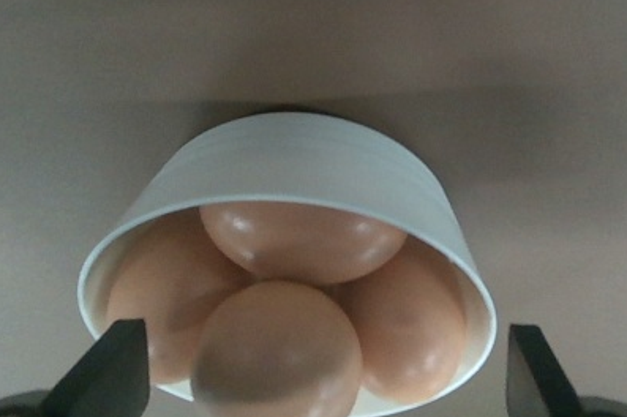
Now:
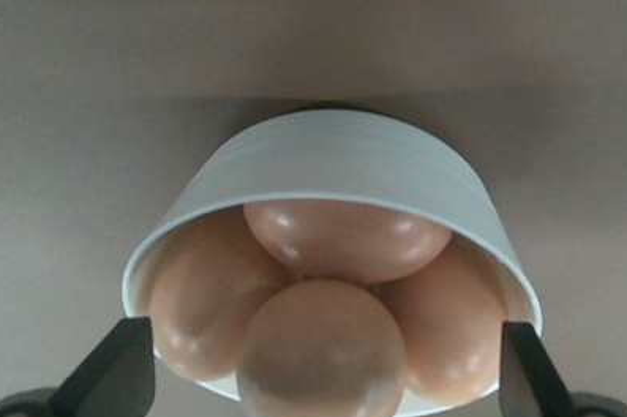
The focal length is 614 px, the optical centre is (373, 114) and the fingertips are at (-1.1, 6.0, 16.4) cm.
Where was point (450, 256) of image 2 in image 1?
[406, 257]
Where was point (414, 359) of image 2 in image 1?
[370, 359]
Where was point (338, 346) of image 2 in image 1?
[291, 348]
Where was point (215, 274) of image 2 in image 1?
[172, 276]
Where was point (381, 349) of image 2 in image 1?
[335, 351]
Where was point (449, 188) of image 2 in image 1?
[404, 190]
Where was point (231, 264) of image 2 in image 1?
[187, 267]
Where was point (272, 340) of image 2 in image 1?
[225, 342]
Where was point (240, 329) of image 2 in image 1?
[195, 332]
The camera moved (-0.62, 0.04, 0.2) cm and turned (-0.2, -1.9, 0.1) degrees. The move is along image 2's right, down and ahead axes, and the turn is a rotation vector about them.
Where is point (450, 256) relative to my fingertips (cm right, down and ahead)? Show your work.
Match in image 1: (406, 257)
Lens distortion: small
Corrected for the turn = (406, 257) rotated by (0.2, 1.9, -0.1) degrees = (427, 255)
Shift in x = 427 - 450 = -23 px
Pixels from centre = 427 - 373 = 54 px
Depth = (focal length × move right - pixels from centre × move ahead) / shift = (614 × (-0.62) - 54 × 0.2) / (-23) = (-380.68 - 10.8) / (-23) = -391.48 / (-23) = 17.0 cm
Right of the camera = (x - centre x) × depth / focal length = (450 - 373) × 17.0 / 614 = 2.1 cm
Down from the camera = (y - centre y) × depth / focal length = (256 - 114) × 17.0 / 614 = 3.9 cm
From the fingertips = (right, down, depth) - fingertips = (2.1, 3.9, 17.0) - (-1.1, 6.0, 16.4) = (3.2, -2.1, 0.6) cm
Would the fingertips close on that exact spot? no
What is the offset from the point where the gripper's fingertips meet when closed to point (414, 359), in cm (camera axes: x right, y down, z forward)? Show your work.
Match in image 1: (370, 359)
Lens distortion: small
Corrected for the turn = (370, 359) rotated by (0.2, 1.9, -0.1) degrees = (391, 357)
Shift in x = 391 - 414 = -23 px
Pixels from centre = 391 - 373 = 18 px
Depth = (focal length × move right - pixels from centre × move ahead) / shift = (614 × (-0.62) - 18 × 0.2) / (-23) = (-380.68 - 3.6) / (-23) = -384.28 / (-23) = 16.7 cm
Right of the camera = (x - centre x) × depth / focal length = (414 - 373) × 16.7 / 614 = 1.1 cm
Down from the camera = (y - centre y) × depth / focal length = (359 - 114) × 16.7 / 614 = 6.7 cm
From the fingertips = (right, down, depth) - fingertips = (1.1, 6.7, 16.7) - (-1.1, 6.0, 16.4) = (2.2, 0.7, 0.3) cm
Would the fingertips close on that exact spot? maybe
